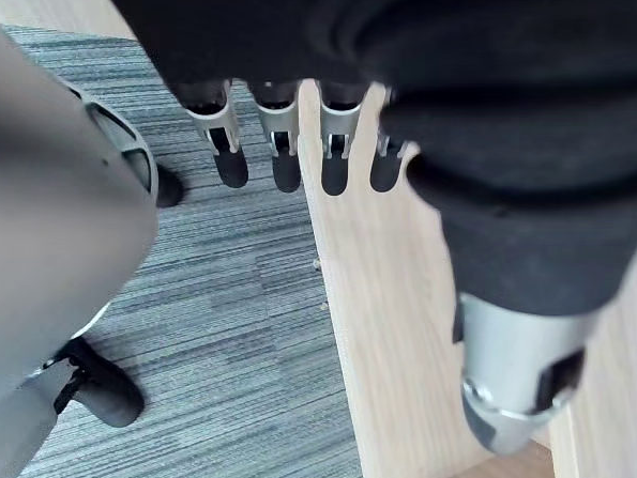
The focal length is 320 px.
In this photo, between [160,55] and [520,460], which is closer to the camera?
[160,55]

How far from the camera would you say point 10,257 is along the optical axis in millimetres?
144

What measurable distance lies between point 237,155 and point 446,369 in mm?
594

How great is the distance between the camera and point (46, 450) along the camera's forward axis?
0.49 m

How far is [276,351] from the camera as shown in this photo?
0.59 m

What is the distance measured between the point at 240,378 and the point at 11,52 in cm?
53.7

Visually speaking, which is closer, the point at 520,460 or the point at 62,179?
the point at 62,179

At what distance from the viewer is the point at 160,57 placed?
2.67 inches

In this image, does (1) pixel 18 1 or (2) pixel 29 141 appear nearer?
(2) pixel 29 141

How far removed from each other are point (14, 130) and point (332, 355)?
572 millimetres

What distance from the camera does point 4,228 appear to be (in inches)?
5.54

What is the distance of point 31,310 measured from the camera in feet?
0.53

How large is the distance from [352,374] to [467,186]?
57.7 cm

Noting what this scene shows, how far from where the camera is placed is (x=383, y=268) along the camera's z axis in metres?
0.57

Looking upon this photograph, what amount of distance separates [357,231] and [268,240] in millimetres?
163

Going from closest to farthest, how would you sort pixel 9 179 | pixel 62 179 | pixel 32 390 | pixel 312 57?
pixel 312 57 → pixel 9 179 → pixel 62 179 → pixel 32 390

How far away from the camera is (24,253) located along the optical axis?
14.9cm

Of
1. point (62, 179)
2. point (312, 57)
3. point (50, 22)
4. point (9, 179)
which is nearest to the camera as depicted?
point (312, 57)

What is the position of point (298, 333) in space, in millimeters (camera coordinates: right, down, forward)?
(-38, 177, 604)

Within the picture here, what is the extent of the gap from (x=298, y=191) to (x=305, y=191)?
0.01m

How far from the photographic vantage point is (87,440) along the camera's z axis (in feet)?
1.67

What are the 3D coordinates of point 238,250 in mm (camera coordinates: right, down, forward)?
(-143, 21, 579)

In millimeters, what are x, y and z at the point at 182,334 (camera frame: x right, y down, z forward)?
(-231, 162, 550)
